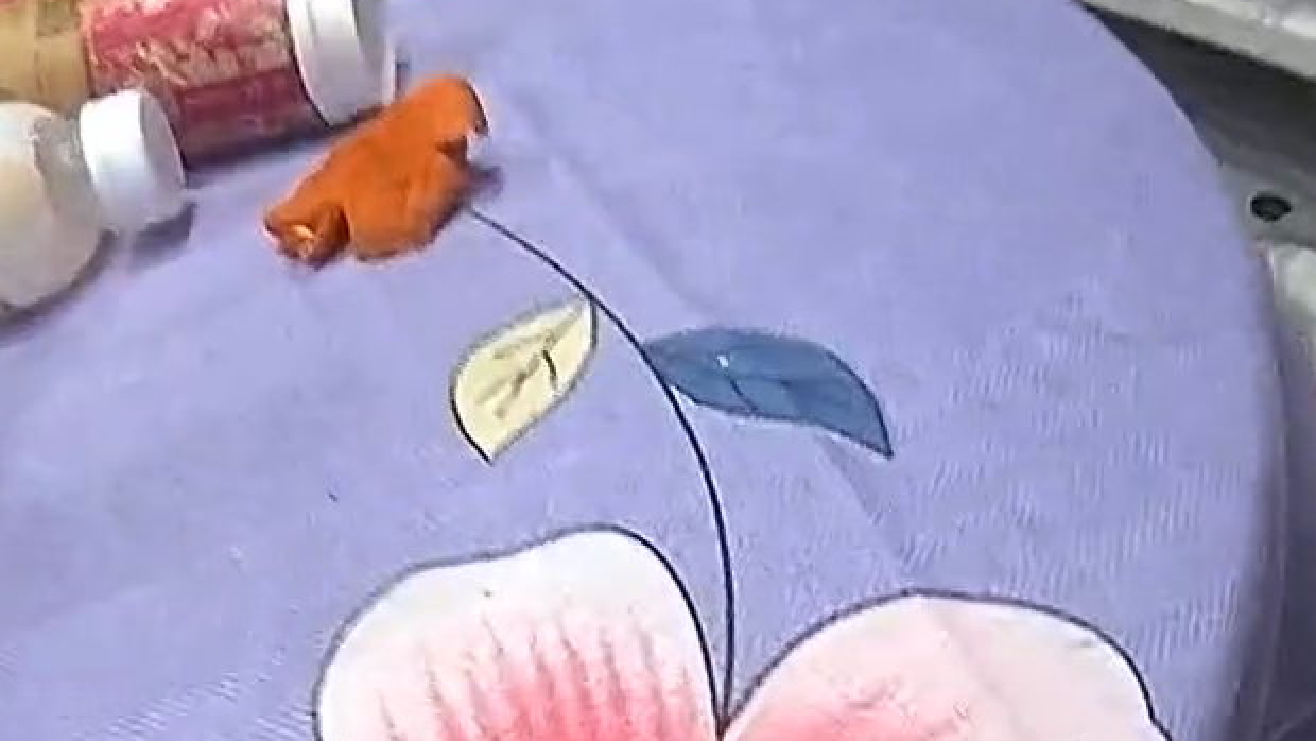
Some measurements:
What size is the orange peel scrap along its longest edge? [centimetres] A rough figure will do. (Use "None" if it's out of view.) -> At full length, the orange peel scrap measures close to 6 cm.
